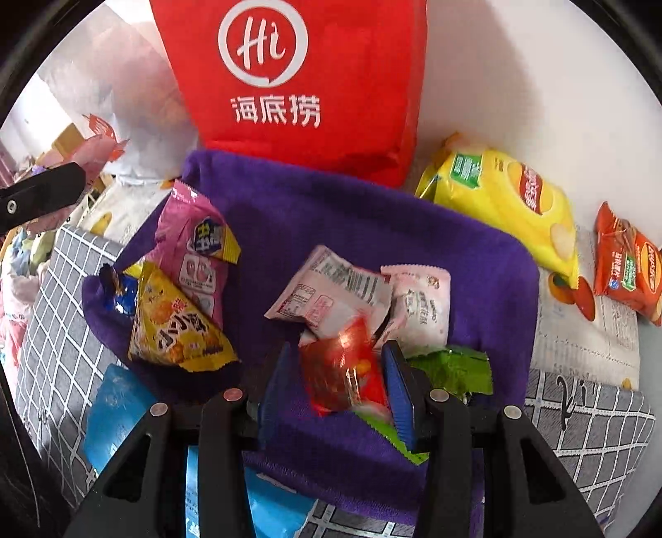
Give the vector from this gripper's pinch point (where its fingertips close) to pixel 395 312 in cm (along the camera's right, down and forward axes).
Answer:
(3.6, -1.7, 3.1)

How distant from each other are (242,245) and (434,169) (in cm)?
18.2

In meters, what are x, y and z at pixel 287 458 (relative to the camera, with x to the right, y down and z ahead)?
(-0.028, 0.101, 0.118)

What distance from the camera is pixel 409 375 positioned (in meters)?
0.09

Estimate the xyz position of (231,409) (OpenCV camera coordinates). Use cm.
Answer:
(-3.3, 4.0, 6.8)

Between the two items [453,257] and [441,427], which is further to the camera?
[453,257]

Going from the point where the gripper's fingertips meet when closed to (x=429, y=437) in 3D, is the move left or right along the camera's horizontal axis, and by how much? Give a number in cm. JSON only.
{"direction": "right", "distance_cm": 2.7}

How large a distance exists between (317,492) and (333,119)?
238mm

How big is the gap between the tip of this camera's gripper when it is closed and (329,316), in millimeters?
31

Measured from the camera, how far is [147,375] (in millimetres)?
124

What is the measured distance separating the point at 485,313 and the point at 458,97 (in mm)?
214

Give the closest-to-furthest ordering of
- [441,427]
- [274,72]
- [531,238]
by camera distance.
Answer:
[441,427] < [274,72] < [531,238]

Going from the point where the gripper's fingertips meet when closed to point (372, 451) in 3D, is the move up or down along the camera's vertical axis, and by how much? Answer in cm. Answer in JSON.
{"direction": "down", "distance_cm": 6.8}

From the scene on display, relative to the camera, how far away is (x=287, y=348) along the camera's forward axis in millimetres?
110

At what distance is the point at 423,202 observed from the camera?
0.18 metres

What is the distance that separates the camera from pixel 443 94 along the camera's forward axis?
0.638 feet

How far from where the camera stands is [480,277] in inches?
6.66

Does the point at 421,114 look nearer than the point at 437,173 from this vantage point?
No

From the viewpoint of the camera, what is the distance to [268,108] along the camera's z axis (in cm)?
17.5

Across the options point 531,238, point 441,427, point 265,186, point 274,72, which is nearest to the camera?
point 441,427

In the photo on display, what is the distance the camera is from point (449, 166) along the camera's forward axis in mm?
190

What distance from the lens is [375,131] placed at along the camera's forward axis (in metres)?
0.16

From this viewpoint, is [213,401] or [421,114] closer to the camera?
[213,401]

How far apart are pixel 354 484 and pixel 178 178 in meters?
0.39

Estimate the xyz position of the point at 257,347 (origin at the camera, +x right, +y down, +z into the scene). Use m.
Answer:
(-0.055, 0.045, 0.165)

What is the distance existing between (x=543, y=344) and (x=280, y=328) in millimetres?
210

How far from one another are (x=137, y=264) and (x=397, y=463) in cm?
23.3
